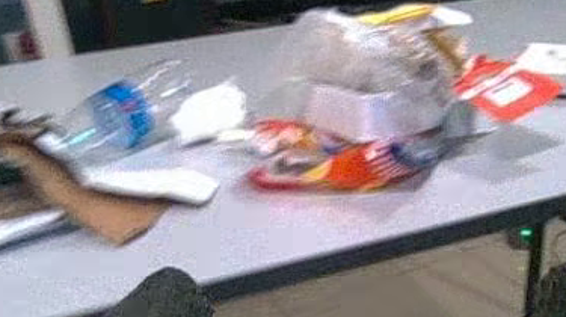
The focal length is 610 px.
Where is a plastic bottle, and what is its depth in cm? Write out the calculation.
Pixel: (124, 116)
Edge pixels: (109, 85), (141, 148)
Apparent size = sqrt((141 - 109)**2 + (148 - 85)**2) = 71 px
Real size ~ 5.6 cm
Depth = focal length * real size / apparent size = 610 * 5.6 / 71 = 48.1 cm
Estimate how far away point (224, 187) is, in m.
0.44
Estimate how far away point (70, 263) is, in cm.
36.9
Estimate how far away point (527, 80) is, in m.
0.43
